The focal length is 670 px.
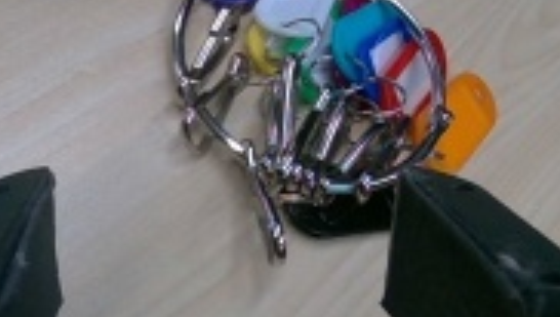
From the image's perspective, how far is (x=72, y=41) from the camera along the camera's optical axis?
0.178 meters

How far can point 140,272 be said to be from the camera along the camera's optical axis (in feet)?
0.509

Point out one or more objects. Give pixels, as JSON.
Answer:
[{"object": "big ring", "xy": [293, 60]}]

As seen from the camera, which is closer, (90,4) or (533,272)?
(533,272)

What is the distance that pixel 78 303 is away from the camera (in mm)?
144

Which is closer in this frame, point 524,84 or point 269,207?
point 269,207

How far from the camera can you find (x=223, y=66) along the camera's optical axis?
201 millimetres

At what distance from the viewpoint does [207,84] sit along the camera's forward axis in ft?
0.641

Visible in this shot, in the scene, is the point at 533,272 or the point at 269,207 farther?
the point at 269,207

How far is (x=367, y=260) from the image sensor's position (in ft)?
0.626

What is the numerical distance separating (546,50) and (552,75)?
0.040 feet

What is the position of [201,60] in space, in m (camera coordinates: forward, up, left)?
(0.195, 0.029, 0.024)

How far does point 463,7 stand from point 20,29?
174 millimetres

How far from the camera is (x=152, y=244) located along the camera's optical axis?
160 millimetres

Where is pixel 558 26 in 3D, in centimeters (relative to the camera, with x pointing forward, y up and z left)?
(30.1, 5.4, -11.2)

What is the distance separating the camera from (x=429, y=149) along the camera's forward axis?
212 mm

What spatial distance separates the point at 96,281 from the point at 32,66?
0.199 feet

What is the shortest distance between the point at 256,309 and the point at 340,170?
4.8 cm
